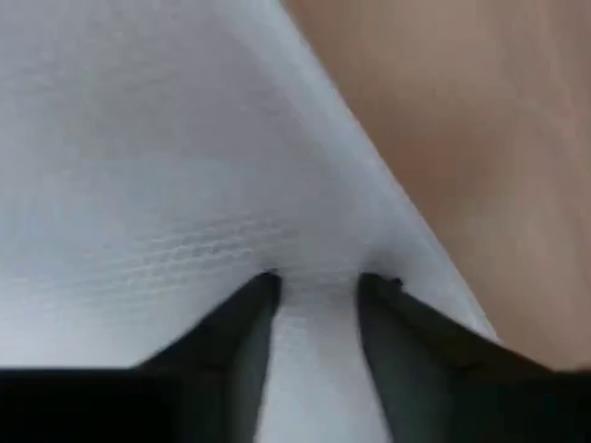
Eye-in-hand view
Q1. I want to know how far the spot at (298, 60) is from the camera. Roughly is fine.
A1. Approximately 3 inches.

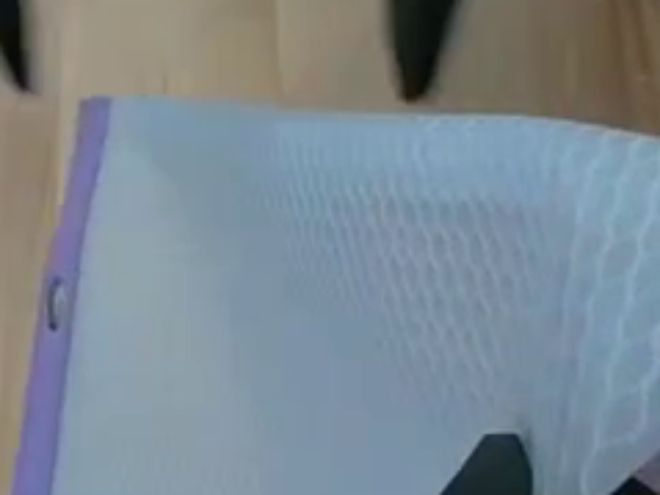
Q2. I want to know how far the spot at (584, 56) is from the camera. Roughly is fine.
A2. Approximately 11 inches.

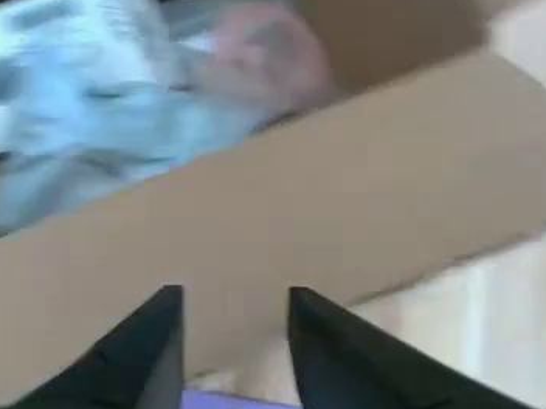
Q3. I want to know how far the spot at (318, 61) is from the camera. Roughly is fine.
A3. Approximately 12 inches.

